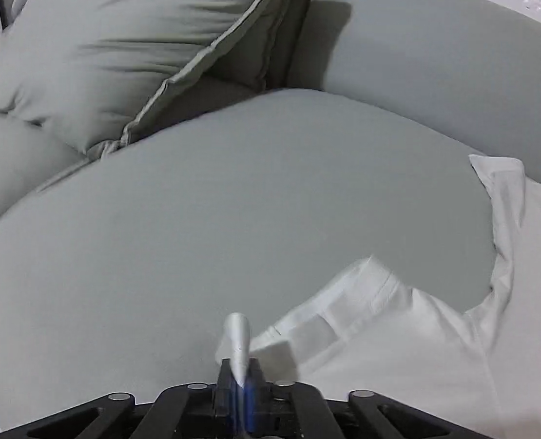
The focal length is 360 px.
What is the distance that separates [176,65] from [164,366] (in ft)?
1.333

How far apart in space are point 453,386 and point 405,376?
0.106ft

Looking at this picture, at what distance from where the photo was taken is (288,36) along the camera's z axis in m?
0.639

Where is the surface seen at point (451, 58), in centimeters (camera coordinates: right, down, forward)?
(28.8, -26.7, 49.3)

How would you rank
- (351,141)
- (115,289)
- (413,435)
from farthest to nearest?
(351,141) → (115,289) → (413,435)

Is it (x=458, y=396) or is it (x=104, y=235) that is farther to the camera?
(x=104, y=235)

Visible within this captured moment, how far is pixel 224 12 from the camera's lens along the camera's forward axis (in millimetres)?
467

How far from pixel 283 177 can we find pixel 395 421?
0.278m

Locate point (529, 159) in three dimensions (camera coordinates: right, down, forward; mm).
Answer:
(396, -110, 453)

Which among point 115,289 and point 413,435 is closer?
point 413,435

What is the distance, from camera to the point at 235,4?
0.468m

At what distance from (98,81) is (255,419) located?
46.2cm

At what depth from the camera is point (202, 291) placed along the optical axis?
22.3cm

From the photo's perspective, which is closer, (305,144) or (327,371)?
(327,371)

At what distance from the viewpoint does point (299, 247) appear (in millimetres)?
262

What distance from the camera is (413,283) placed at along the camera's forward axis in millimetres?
241

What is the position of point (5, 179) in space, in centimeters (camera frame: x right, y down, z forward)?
(-32.4, -6.5, 36.5)

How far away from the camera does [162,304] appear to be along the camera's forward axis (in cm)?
21.3

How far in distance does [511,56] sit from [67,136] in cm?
65.1

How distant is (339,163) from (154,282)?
0.232 meters

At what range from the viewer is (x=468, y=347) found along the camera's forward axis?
7.61 inches

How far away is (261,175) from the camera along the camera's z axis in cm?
34.1

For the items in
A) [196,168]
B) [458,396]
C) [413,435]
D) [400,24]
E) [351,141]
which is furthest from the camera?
[400,24]
